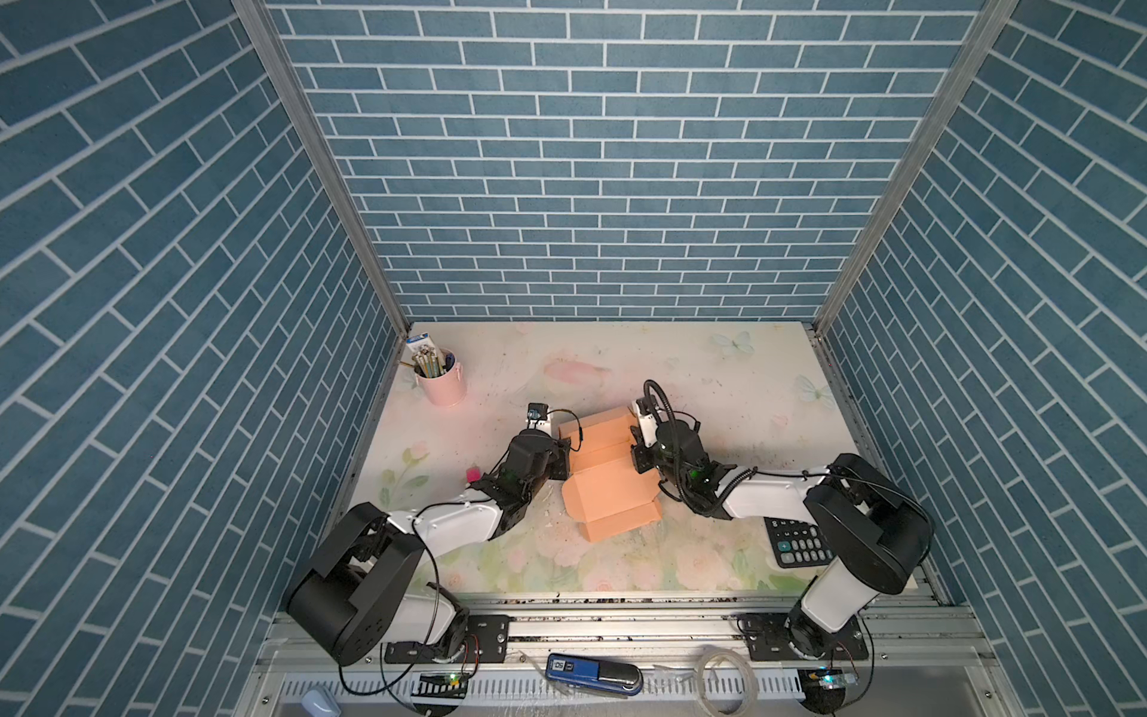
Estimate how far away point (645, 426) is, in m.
0.813
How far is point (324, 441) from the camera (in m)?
0.910
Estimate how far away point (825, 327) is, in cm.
125.6
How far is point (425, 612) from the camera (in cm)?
57.6
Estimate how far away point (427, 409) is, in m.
1.067
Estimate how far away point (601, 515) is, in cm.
88.8
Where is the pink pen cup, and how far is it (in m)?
(452, 385), 1.012 m
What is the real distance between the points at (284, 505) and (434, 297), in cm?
61.0
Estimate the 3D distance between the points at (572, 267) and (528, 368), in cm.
28.5
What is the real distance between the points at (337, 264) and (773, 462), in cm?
105.3
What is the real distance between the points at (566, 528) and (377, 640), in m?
0.455
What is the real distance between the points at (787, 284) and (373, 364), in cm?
110.2
